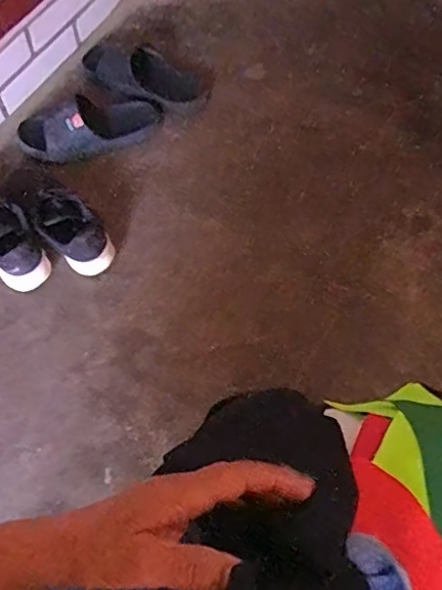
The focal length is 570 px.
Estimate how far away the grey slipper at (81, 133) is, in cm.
112.3
